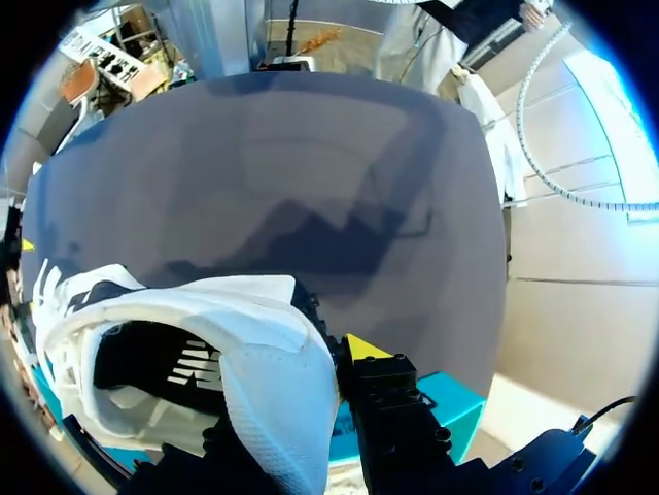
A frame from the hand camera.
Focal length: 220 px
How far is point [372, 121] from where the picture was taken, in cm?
35.7cm.
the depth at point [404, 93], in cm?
37.6cm.
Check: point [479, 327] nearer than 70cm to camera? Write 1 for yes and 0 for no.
1
